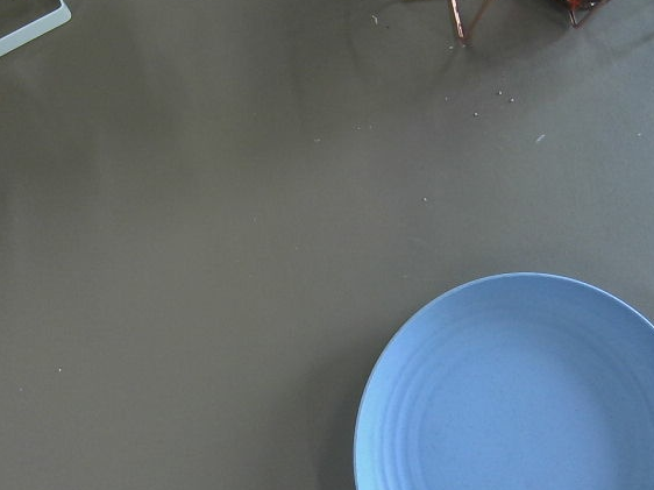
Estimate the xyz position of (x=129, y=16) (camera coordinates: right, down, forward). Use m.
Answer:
(-0.149, -0.173, 0.407)

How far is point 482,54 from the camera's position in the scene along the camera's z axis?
416 millimetres

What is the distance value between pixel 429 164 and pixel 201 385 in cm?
22.4

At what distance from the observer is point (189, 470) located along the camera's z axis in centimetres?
35.1

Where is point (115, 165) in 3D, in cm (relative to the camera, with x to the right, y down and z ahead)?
(-15.1, -5.7, 38.5)

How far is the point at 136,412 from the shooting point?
35.5 centimetres

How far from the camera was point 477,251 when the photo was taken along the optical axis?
1.275 ft

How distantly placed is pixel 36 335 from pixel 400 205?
0.267 meters

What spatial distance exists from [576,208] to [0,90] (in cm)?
43.0

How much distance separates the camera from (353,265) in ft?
1.252

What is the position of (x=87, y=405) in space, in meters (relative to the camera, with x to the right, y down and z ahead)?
(-0.158, 0.106, 0.354)

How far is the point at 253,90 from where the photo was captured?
1.317ft

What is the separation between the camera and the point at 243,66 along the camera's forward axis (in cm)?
40.4

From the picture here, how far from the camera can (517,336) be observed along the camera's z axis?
0.374 m

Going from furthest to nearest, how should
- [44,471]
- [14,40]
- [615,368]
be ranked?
[14,40], [615,368], [44,471]

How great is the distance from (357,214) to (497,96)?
0.463ft

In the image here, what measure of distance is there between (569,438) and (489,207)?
16.5cm

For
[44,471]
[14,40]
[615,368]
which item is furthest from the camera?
[14,40]

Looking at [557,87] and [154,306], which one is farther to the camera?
[557,87]

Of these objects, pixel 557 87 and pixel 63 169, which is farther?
pixel 557 87

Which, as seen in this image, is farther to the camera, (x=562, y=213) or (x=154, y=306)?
(x=562, y=213)

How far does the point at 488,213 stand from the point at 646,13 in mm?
213

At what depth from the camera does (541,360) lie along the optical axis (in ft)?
1.225
